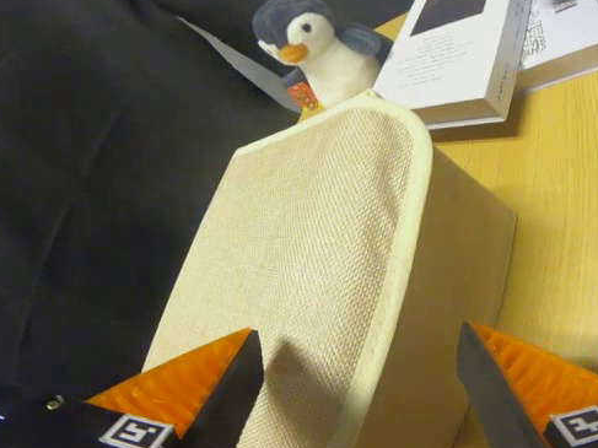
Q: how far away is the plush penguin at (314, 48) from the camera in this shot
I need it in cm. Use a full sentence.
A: The plush penguin at (314, 48) appears at a camera distance of 45.4 cm.
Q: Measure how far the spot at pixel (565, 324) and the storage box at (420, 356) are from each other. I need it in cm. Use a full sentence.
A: The distance of the spot at pixel (565, 324) from the storage box at (420, 356) is about 11.4 cm.
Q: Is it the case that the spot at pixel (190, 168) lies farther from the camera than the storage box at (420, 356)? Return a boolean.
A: True
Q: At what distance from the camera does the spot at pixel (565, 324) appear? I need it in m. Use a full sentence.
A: In this image, the depth of the spot at pixel (565, 324) is roughly 0.223 m.
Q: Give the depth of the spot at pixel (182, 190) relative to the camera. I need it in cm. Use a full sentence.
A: The spot at pixel (182, 190) appears at a camera distance of 106.3 cm.
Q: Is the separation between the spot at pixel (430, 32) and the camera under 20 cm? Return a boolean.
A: False
